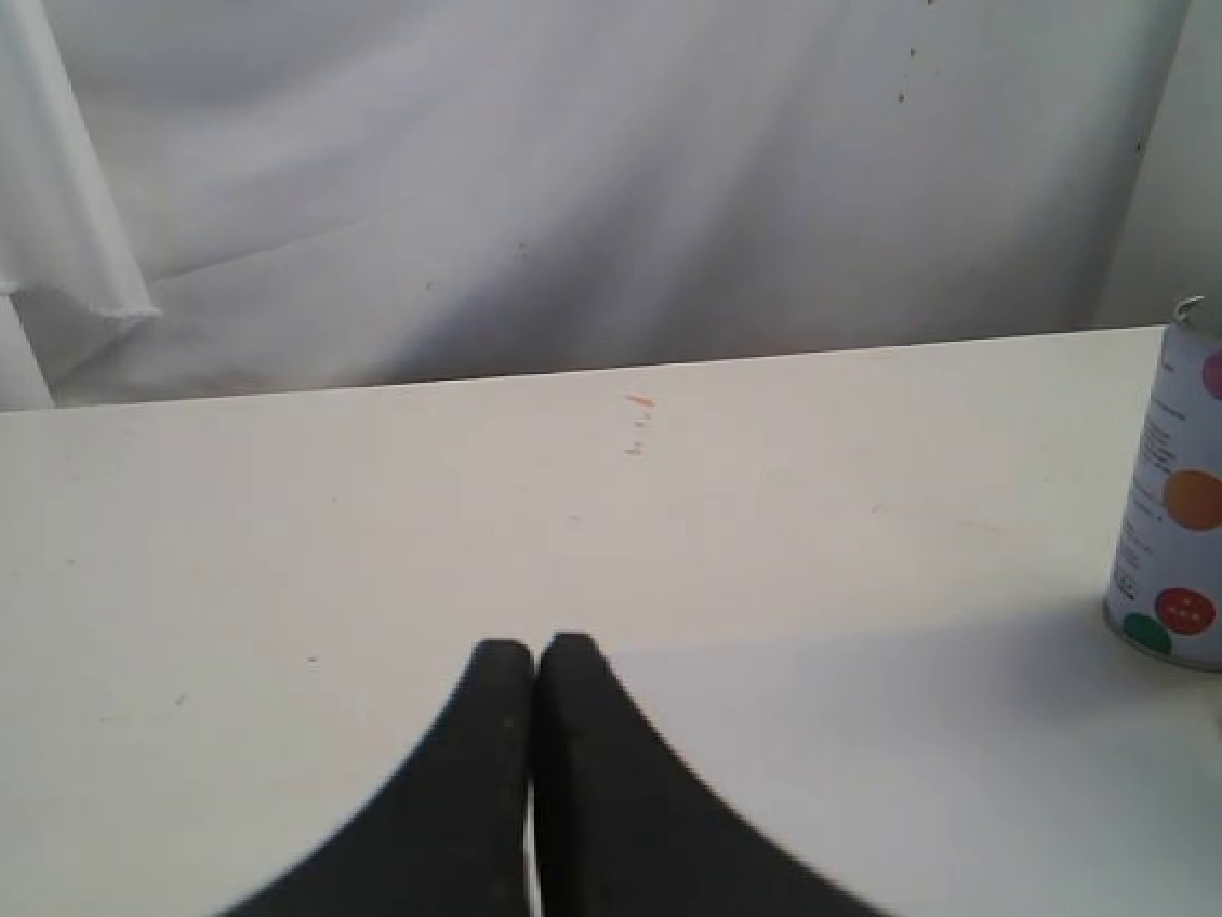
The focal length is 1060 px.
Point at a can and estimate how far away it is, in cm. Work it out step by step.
Pixel: (1166, 572)
Opposite edges: (1163, 342), (1163, 656)
Apparent size = 656 − 342 = 314 px
Actual size ≈ 12.5 cm
Depth = focal length × actual size ÷ apparent size = 1060 × 12.5 ÷ 314 = 42.2 cm
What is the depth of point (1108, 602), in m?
0.45
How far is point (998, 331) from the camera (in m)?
0.88
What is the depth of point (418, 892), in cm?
6.6
